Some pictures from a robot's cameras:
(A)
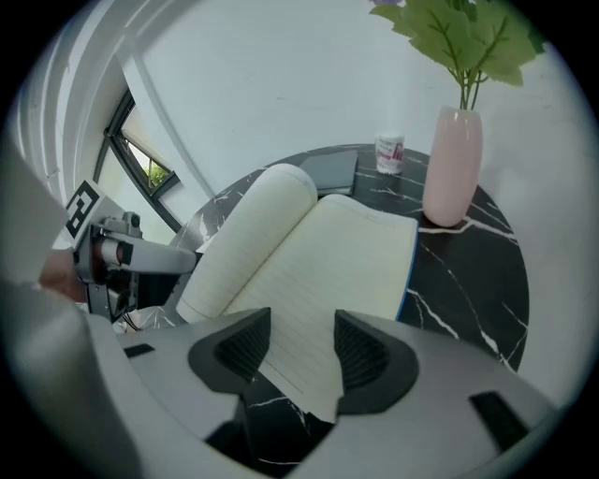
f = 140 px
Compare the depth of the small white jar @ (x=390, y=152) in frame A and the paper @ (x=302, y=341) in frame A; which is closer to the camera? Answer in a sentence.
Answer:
The paper sits closer.
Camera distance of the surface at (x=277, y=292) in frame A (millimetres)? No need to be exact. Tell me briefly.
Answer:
Looks like 140 mm.
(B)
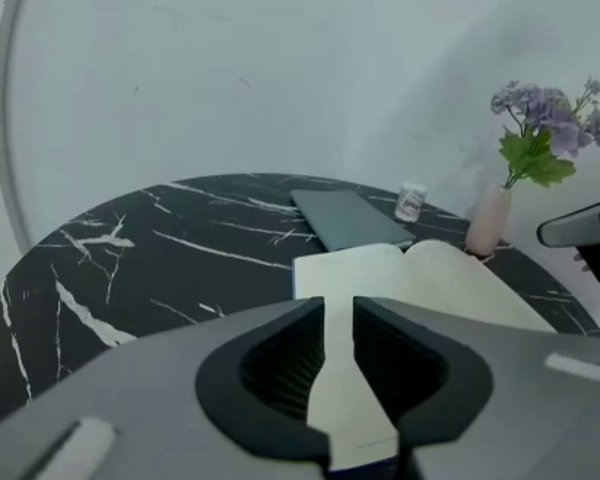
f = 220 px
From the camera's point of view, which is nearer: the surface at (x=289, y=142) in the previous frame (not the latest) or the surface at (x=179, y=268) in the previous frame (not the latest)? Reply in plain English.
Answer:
Looks like the surface at (x=179, y=268) in the previous frame (not the latest).
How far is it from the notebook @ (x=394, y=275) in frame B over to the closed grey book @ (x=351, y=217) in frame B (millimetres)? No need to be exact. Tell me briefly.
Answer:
roughly 150 mm
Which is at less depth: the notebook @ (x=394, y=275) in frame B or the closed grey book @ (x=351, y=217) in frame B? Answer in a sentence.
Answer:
The notebook is closer.
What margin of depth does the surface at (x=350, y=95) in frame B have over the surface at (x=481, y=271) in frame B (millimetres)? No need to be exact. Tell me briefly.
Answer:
Around 344 mm, I think.
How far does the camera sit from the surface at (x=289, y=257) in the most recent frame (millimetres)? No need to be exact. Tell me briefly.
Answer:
280 mm, roughly.
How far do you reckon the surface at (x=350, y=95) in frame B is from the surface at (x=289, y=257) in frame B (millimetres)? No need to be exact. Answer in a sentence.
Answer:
The distance is about 606 mm.
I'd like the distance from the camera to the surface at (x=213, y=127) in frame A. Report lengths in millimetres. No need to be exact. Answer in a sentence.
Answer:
The depth is 466 mm.
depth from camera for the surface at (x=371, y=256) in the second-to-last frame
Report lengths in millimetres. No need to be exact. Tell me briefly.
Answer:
Roughly 135 mm from the viewpoint.
